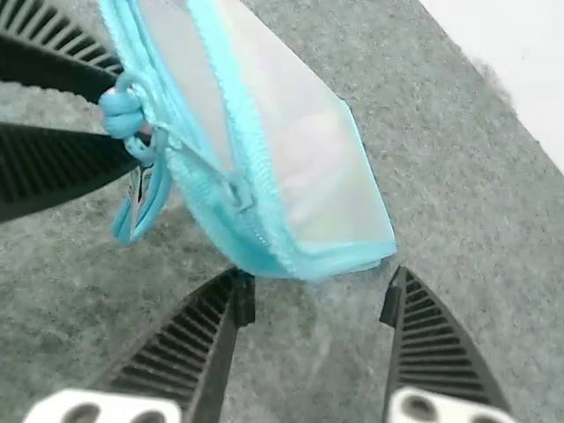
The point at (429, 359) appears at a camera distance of 9 centimetres.
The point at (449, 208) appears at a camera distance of 34 centimetres.
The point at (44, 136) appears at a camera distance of 9 centimetres.
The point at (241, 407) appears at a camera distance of 22 centimetres.
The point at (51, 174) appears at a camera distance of 9 centimetres.
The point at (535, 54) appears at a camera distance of 38 centimetres.
